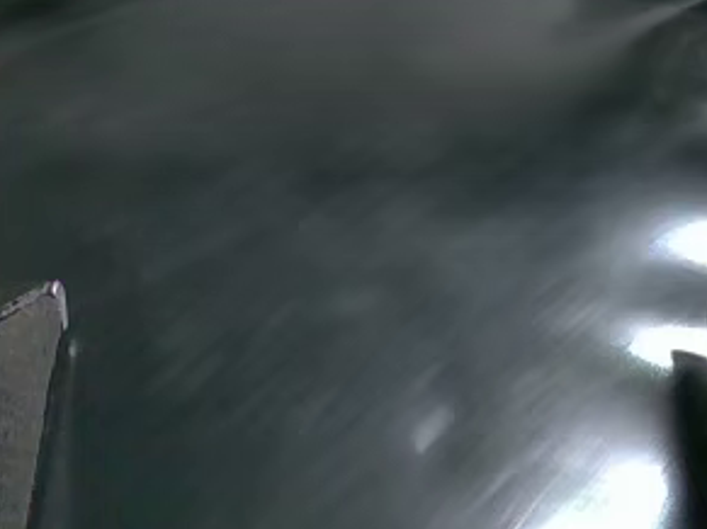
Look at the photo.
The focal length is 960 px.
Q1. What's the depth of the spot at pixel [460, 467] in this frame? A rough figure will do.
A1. 10 cm.

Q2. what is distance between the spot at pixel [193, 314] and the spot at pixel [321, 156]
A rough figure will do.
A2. 3 cm.

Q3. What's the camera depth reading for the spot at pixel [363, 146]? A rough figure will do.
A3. 12 cm.

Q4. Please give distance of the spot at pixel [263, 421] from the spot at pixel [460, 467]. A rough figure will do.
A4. 2 cm.

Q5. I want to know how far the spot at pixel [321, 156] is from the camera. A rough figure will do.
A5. 12 cm.

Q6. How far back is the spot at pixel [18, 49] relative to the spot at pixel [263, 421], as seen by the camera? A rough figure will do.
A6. 3 cm.

